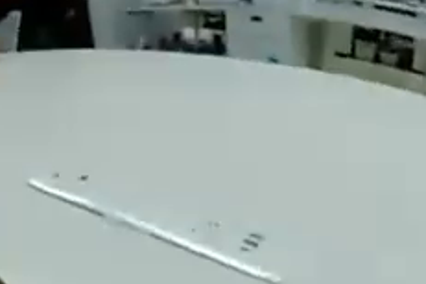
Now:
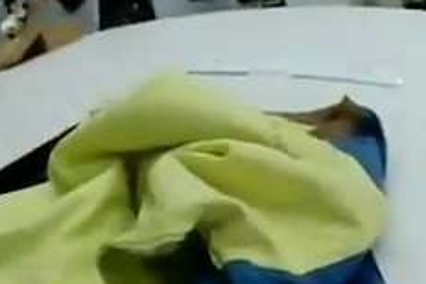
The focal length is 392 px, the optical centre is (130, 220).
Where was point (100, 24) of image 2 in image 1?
[18, 45]
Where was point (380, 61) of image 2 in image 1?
[281, 208]
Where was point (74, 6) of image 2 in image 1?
out of view
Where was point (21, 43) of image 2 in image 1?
out of view
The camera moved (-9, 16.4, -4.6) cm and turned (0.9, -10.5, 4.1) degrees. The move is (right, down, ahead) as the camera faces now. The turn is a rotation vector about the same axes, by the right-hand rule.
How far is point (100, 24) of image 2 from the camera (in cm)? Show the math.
Same point in image 1: (18, 45)
Lens distortion: too large to triangulate
Depth ~ 147.7 cm
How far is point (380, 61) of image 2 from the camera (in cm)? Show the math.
Same point in image 1: (281, 208)
Lens distortion: too large to triangulate
Depth ~ 35.4 cm
